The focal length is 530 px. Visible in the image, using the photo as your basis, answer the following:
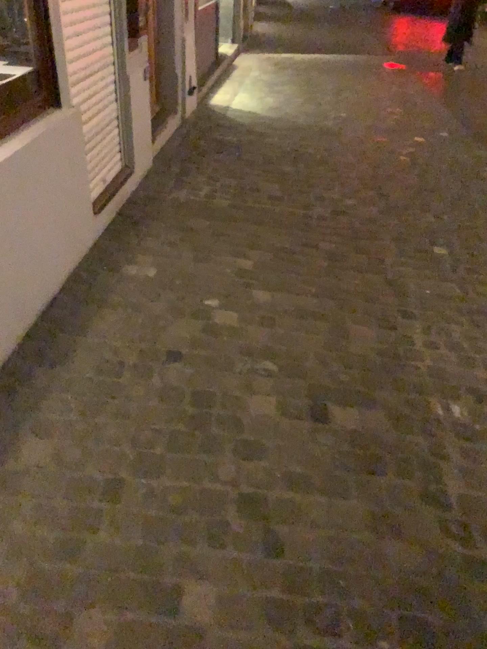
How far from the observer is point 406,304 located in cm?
255

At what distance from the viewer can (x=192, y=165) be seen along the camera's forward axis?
12.9 ft

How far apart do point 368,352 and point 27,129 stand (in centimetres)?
157

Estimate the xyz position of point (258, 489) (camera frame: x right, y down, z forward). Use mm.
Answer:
(47, 503, 1563)

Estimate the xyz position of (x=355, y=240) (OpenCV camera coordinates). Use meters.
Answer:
(0.66, -0.45, 3.11)

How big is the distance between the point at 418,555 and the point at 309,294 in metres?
1.35

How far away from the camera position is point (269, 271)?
8.87 feet

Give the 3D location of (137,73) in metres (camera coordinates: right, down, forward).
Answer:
(-0.65, -1.50, 3.29)

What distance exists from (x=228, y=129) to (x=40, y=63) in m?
2.76

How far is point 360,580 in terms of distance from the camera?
53.3 inches

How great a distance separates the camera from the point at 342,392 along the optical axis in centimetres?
196

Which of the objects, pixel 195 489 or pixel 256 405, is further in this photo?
pixel 256 405

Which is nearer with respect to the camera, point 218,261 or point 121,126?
point 218,261

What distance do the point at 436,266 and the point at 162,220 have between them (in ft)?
5.10

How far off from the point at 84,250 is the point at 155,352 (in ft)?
2.77

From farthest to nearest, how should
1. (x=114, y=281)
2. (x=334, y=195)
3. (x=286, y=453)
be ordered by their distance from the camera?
(x=334, y=195)
(x=114, y=281)
(x=286, y=453)

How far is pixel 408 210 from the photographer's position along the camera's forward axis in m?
3.60

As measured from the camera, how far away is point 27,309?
210 cm

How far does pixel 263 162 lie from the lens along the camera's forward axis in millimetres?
4129

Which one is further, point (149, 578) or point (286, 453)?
point (286, 453)

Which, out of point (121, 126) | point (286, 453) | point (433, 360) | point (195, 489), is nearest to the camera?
point (195, 489)

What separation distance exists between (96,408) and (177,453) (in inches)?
13.2

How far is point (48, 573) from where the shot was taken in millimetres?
1295
